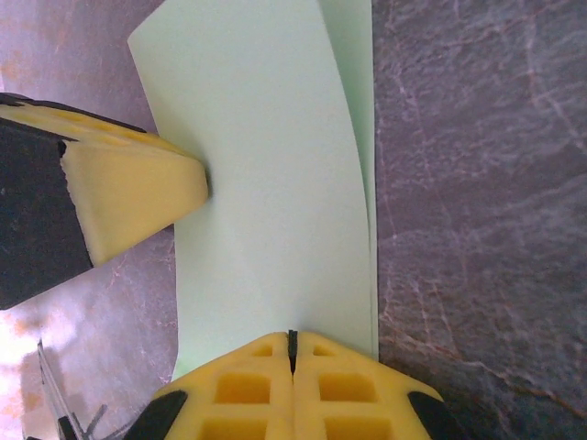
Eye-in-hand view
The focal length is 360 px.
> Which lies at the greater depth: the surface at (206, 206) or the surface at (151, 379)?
surface at (151, 379)
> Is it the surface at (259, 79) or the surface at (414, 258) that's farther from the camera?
surface at (259, 79)
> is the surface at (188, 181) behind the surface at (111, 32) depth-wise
no
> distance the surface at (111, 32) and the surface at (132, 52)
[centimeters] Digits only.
3.1
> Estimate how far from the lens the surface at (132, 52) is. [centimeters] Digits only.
15.2
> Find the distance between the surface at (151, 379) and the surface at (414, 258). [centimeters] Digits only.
17.9
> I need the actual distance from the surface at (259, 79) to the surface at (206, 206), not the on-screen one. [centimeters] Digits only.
4.9
